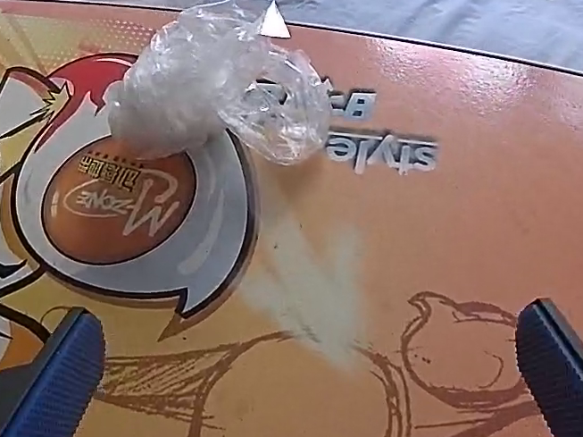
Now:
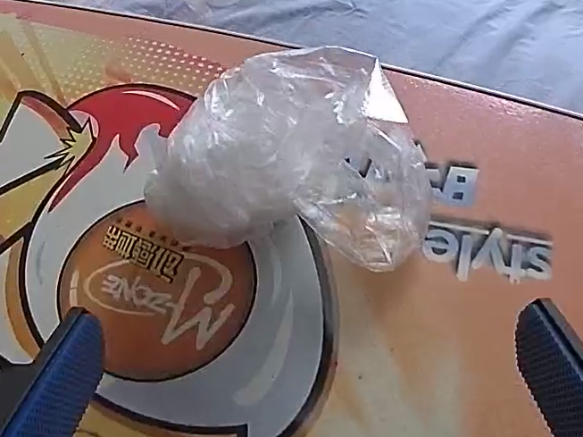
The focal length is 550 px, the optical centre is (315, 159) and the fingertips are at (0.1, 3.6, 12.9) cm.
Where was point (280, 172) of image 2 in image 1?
[205, 87]
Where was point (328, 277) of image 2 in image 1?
[251, 173]
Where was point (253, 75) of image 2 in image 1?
[185, 22]
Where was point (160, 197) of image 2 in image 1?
[119, 122]
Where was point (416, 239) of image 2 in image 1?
[319, 143]
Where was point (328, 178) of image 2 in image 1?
[249, 100]
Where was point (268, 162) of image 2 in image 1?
[196, 79]
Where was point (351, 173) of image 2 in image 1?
[270, 100]
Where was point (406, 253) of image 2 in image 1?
[311, 153]
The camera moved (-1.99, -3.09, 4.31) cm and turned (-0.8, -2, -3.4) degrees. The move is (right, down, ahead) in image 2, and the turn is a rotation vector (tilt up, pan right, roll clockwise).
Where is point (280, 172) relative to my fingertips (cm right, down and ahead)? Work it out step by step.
In image 1: (205, 87)
Lens distortion: small
With the camera's turn undone = (205, 87) rotated by (0.8, 2, 3.4) degrees = (229, 74)
Disparity in y = 74 - 172 = -98 px
Pixels from centre = 74 - 159 = -85 px
Depth = (focal length * move down - pixels from centre * move ahead) / disparity = (550 * (-3.09) - (-85) * 4.31) / (-98) = (-1699.5 - (-366.35)) / (-98) = -1333.15 / (-98) = 13.6 cm
Right of the camera = (x - centre x) * depth / focal length = (280 - 315) * 13.6 / 550 = -0.9 cm
Down from the camera = (y - centre y) * depth / focal length = (172 - 159) * 13.6 / 550 = 0.3 cm
Offset = (right, down, depth) - fingertips = (-0.9, 0.3, 13.6) - (0.1, 3.6, 12.9) = (-1.0, -3.3, 0.7) cm
Is that point where the fingertips would close? no
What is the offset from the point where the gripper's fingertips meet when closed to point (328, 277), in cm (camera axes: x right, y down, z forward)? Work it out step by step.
In image 1: (251, 173)
Lens distortion: small
With the camera's turn undone = (251, 173) rotated by (0.8, 2, 3.4) degrees = (270, 162)
Disparity in y = 162 - 277 = -115 px
Pixels from centre = 162 - 159 = 3 px
Depth = (focal length * move down - pixels from centre * move ahead) / disparity = (550 * (-3.09) - 3 * 4.31) / (-115) = (-1699.5 - 12.93) / (-115) = -1712.43 / (-115) = 14.9 cm
Right of the camera = (x - centre x) * depth / focal length = (328 - 315) * 14.9 / 550 = 0.4 cm
Down from the camera = (y - centre y) * depth / focal length = (277 - 159) * 14.9 / 550 = 3.2 cm
Offset = (right, down, depth) - fingertips = (0.4, 3.2, 14.9) - (0.1, 3.6, 12.9) = (0.3, -0.4, 2.0) cm
Is that point where the fingertips would close? no
